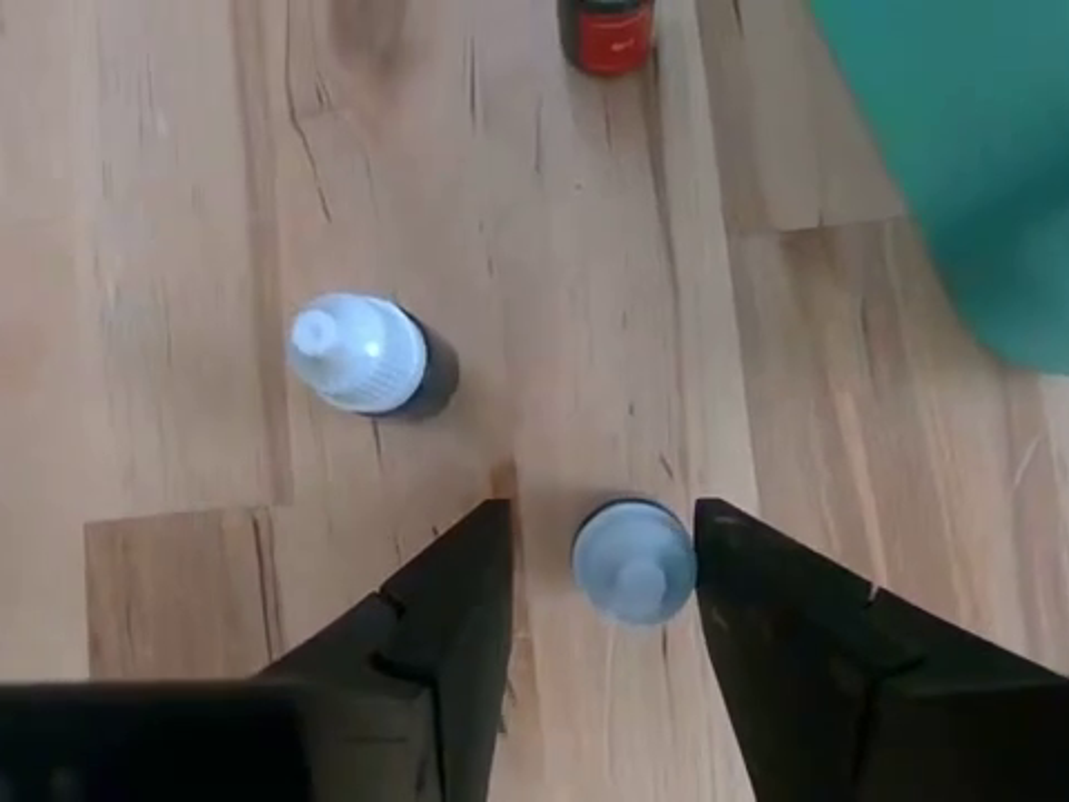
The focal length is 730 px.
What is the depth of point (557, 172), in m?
0.14
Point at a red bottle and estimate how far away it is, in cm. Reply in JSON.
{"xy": [606, 45], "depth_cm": 13.2}
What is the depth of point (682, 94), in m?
0.14
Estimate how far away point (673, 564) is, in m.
0.10
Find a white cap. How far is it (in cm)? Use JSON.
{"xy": [355, 337], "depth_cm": 9.9}
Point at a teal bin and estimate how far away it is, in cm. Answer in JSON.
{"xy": [1043, 103], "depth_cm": 9.4}
